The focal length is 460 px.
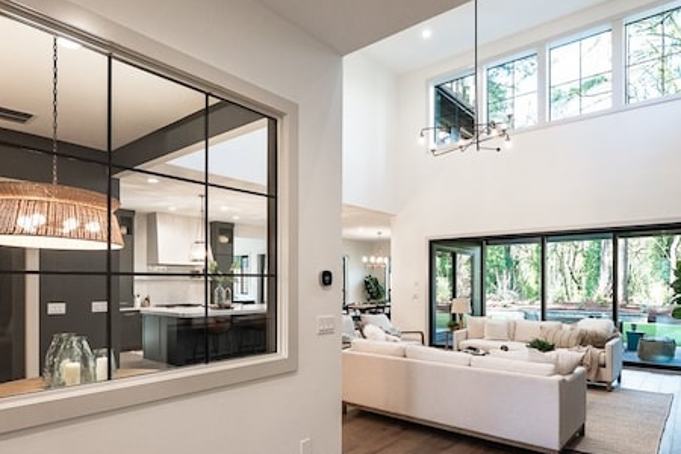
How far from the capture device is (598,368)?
5.71 meters

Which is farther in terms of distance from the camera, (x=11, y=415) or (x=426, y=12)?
(x=426, y=12)

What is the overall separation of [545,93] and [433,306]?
479 cm

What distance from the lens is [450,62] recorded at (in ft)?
31.4

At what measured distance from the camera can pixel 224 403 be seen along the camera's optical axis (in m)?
2.42

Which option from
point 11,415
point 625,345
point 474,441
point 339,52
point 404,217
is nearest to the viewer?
point 11,415

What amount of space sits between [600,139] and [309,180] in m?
6.56

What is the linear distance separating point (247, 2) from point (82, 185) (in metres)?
1.35

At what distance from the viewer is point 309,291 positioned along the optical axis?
115 inches

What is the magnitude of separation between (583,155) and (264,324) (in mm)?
6962

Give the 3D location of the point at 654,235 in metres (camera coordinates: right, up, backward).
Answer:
(5.08, -0.14, -7.00)

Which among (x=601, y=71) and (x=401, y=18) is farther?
(x=601, y=71)

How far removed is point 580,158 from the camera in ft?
25.1

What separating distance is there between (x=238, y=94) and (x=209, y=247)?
865mm

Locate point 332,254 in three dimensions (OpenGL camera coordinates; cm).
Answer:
(-5, -19, -313)

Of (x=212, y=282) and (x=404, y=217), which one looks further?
(x=404, y=217)

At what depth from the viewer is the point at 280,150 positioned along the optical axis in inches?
113

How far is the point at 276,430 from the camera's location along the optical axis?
266 cm

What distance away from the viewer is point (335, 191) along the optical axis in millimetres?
3148

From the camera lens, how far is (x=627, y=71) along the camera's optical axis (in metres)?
7.42

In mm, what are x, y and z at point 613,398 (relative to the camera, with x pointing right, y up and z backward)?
(3297, -2072, -5194)

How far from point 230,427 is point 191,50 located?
77.2 inches

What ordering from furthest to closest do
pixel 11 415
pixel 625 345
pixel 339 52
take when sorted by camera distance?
pixel 625 345
pixel 339 52
pixel 11 415
